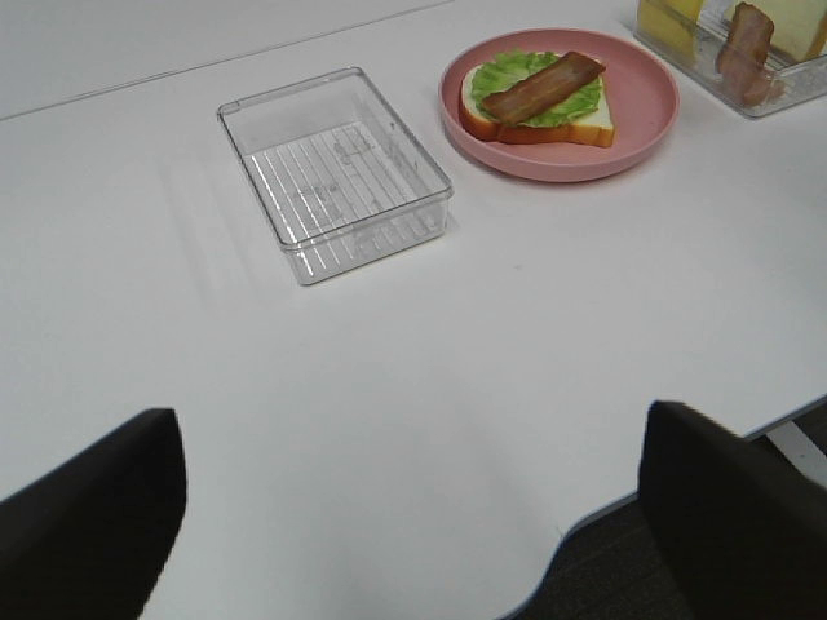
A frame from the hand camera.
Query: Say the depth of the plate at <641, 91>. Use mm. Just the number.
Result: 592
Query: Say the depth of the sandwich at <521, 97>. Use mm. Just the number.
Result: 558
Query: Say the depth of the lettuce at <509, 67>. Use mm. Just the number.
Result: 602
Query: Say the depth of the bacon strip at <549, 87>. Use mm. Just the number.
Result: 563
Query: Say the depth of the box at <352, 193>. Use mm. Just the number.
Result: 538
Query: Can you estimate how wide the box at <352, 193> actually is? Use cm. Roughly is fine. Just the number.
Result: 14
